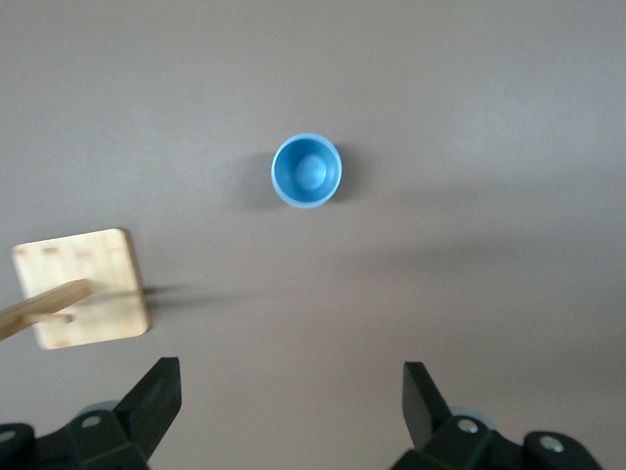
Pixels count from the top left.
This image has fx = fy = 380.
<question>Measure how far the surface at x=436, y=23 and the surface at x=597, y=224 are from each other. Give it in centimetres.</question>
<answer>36.3 centimetres</answer>
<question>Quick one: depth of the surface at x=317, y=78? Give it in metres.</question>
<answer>0.507 metres</answer>
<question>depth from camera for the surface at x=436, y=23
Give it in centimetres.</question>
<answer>49.7 centimetres</answer>
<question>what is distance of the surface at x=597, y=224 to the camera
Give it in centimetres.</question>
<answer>53.9 centimetres</answer>
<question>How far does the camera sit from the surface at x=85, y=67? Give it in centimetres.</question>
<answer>50.4 centimetres</answer>
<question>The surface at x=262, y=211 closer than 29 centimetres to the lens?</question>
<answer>no</answer>
